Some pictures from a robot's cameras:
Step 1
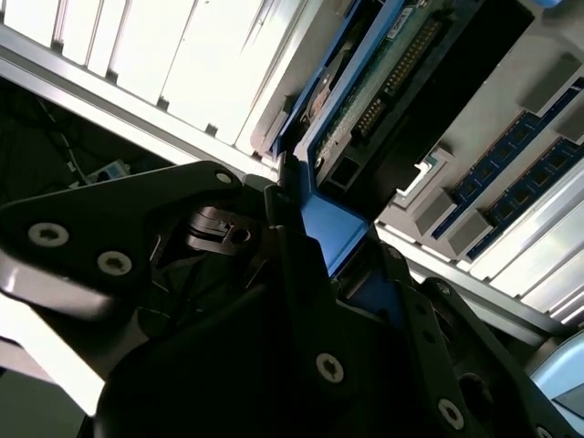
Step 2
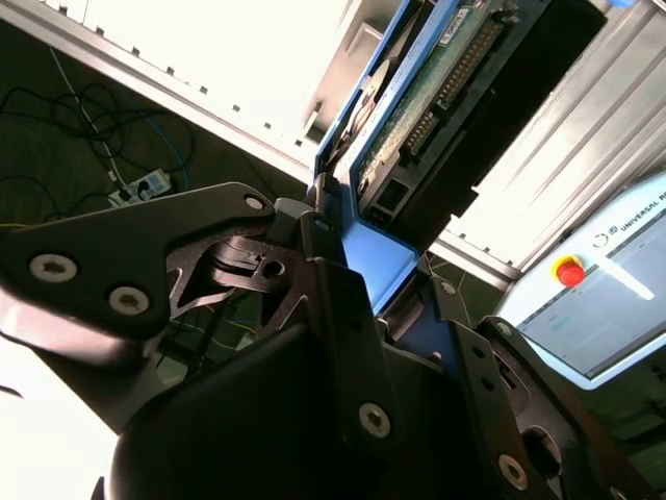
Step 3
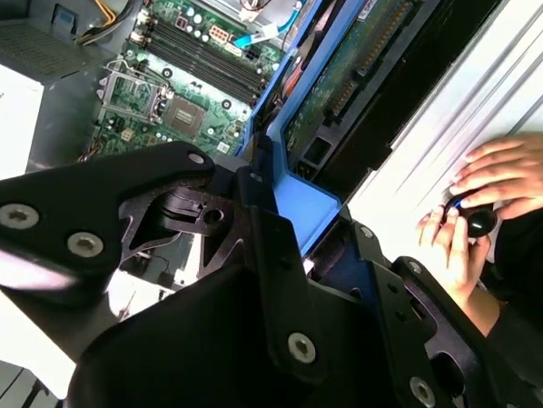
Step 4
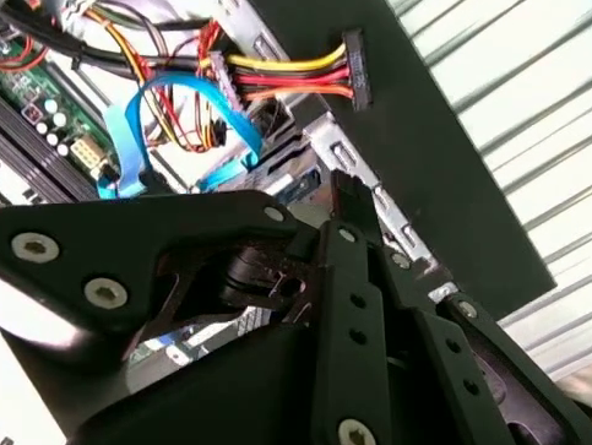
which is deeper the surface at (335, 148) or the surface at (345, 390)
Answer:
The surface at (335, 148).
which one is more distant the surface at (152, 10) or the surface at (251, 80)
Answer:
The surface at (152, 10).
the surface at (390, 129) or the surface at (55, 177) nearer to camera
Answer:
The surface at (390, 129).
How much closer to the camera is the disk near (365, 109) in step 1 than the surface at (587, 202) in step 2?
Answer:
37.4 cm.
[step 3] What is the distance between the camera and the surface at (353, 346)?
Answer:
8.0 cm.
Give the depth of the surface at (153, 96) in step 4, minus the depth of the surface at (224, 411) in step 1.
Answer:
21.0 cm.
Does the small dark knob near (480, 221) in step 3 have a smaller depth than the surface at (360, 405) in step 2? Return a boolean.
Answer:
False
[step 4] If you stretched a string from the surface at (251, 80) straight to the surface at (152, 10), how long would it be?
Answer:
18.9 cm.
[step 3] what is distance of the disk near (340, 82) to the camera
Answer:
13.1 cm.
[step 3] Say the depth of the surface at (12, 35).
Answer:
31.2 cm.
